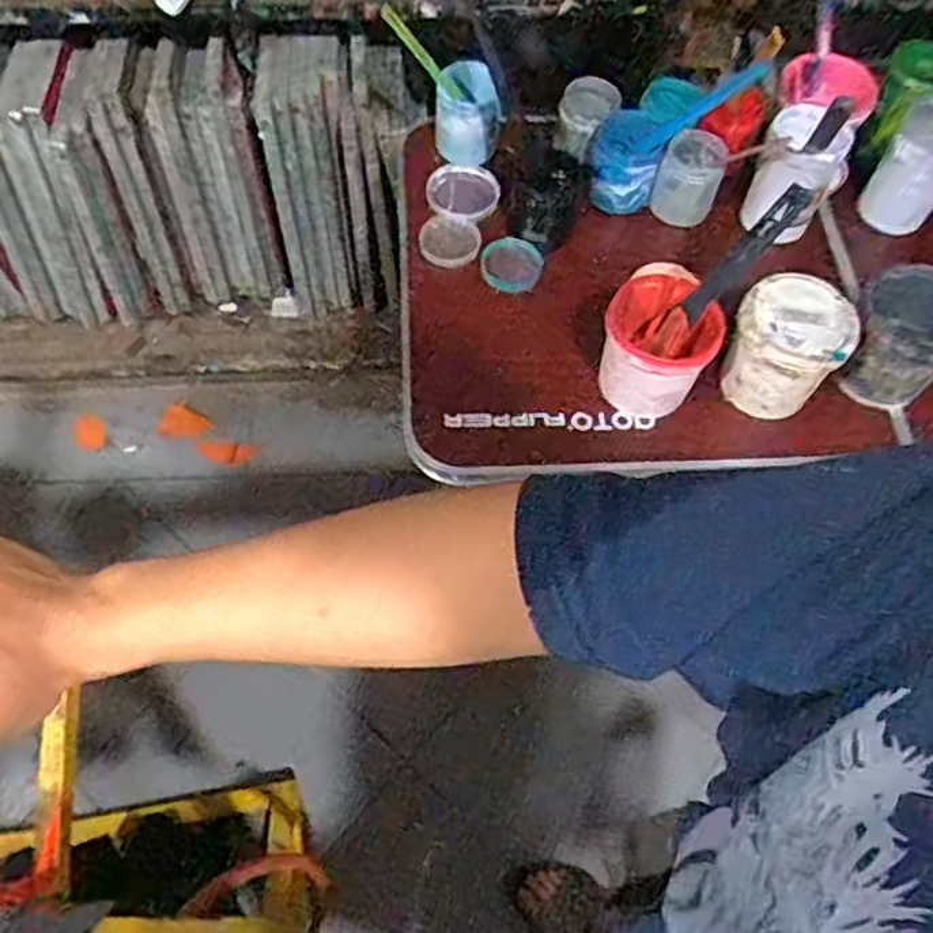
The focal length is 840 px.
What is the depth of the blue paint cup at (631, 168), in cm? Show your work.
Opposite edges: (640, 110), (606, 214)
Real span ~ 15.0 cm
Apparent span = sqrt((640 - 606)**2 + (214 - 110)**2) = 109 px
Depth = focal length * real span / apparent span = 840 * 15.0 / 109 = 115.6 cm
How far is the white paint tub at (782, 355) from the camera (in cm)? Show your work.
Opposite edges: (789, 272), (789, 417)
Real span ~ 17.1 cm
Apparent span = 417 - 272 = 145 px
Depth = focal length * real span / apparent span = 840 * 17.1 / 145 = 99.1 cm
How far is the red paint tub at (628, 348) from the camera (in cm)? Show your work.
Opposite edges: (697, 280), (607, 403)
Real span ~ 18.3 cm
Apparent span = sqrt((697 - 607)**2 + (403 - 280)**2) = 152 px
Depth = focal length * real span / apparent span = 840 * 18.3 / 152 = 101.1 cm
